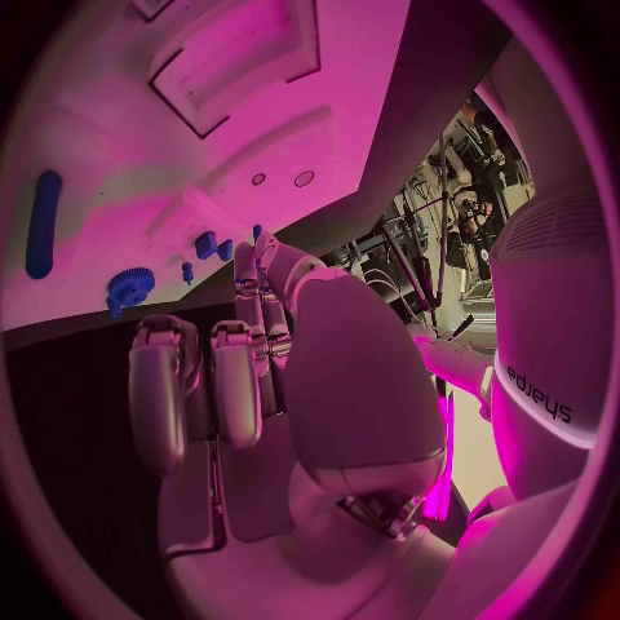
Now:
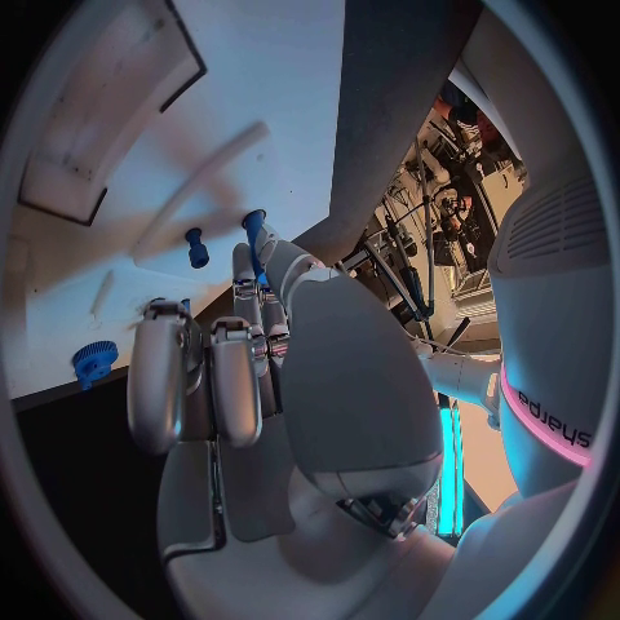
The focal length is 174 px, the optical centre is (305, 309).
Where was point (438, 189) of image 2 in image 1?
[459, 189]
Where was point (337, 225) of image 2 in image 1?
[362, 201]
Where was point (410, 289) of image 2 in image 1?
[420, 279]
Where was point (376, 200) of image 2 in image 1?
[398, 186]
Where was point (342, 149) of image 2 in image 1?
[380, 136]
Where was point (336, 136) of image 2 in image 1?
[377, 125]
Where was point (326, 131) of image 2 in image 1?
[371, 120]
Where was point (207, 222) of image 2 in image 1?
[272, 171]
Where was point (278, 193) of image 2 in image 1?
[326, 161]
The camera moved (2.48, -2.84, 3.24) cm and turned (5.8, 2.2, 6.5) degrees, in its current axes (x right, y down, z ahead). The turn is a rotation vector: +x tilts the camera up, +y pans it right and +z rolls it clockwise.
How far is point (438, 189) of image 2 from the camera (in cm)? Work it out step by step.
Match in image 1: (459, 189)
Lens distortion: too large to triangulate
Depth ≈ 178.0 cm
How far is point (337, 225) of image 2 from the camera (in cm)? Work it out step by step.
Match in image 1: (362, 201)
Lens distortion: too large to triangulate
Depth ≈ 29.8 cm
